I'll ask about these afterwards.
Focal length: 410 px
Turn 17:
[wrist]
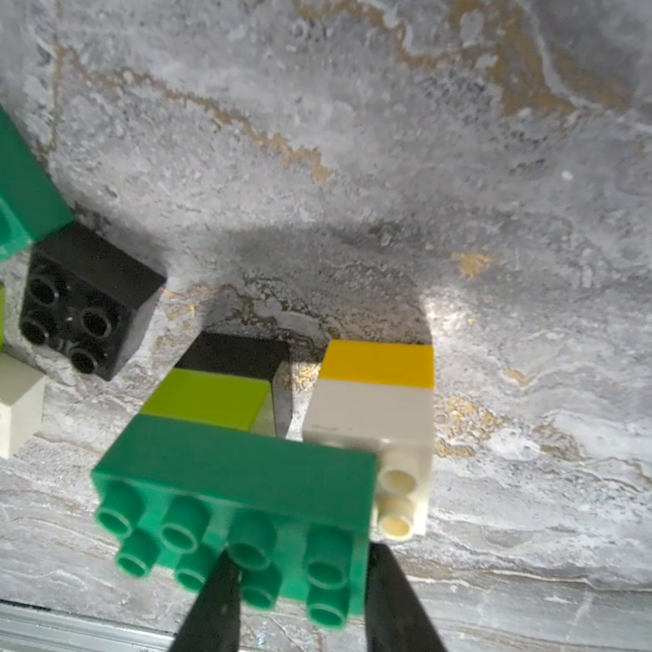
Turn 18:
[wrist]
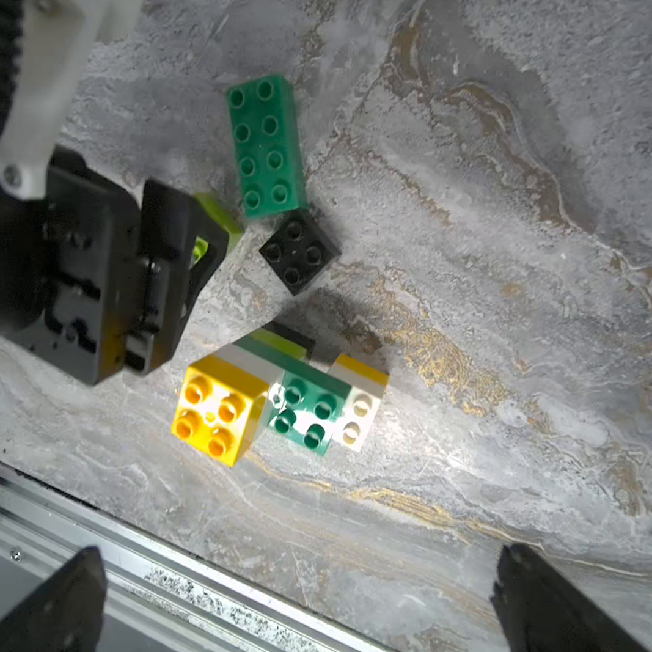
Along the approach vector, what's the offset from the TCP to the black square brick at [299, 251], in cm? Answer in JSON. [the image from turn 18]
{"estimate_cm": 15.9}
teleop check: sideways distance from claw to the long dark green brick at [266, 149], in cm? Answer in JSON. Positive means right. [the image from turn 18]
{"right_cm": -2.5}
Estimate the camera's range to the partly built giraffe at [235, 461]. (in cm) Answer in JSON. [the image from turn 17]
{"estimate_cm": 8.7}
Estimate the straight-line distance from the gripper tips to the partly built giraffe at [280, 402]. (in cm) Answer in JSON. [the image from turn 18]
{"estimate_cm": 11.0}
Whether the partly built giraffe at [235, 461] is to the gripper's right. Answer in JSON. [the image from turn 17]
{"estimate": false}
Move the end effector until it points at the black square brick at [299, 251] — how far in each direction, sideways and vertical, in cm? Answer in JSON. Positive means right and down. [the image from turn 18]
{"right_cm": -0.7, "down_cm": -2.6}
